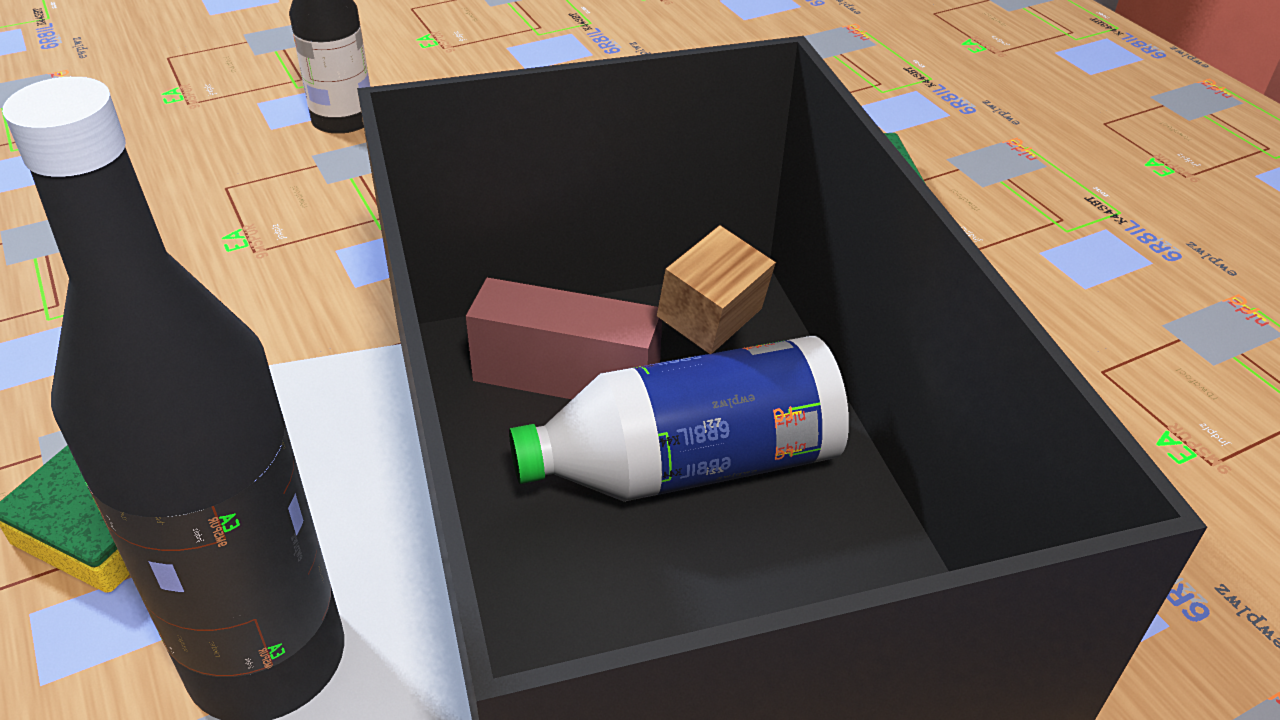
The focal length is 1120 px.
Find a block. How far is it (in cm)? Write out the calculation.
Pixel: (556, 337)
Opposite edges: (553, 395), (570, 292)
Apparent size = √((570 − 553)² + (395 − 292)²) = 104 px
Real size ≈ 6.2 cm
Depth = focal length × real size / apparent size = 1120 × 6.2 / 104 = 66.8 cm
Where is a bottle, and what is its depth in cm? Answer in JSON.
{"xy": [176, 427], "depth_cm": 38.9}
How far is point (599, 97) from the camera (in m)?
0.643
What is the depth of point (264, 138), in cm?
87.9
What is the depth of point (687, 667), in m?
0.360
